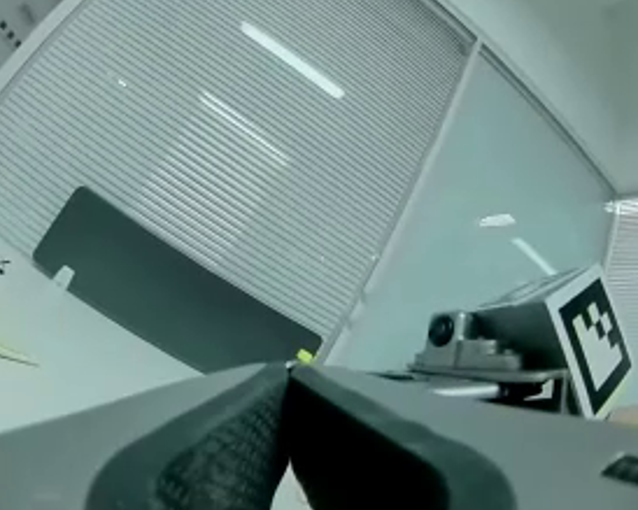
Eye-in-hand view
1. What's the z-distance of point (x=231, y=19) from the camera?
Roughly 92.7 centimetres.
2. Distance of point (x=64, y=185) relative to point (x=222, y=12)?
Roughly 71.8 centimetres.
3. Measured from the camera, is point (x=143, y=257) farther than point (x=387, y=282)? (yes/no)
No.
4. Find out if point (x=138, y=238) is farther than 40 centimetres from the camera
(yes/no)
Yes.
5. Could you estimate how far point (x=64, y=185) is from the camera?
Roughly 79.6 centimetres.
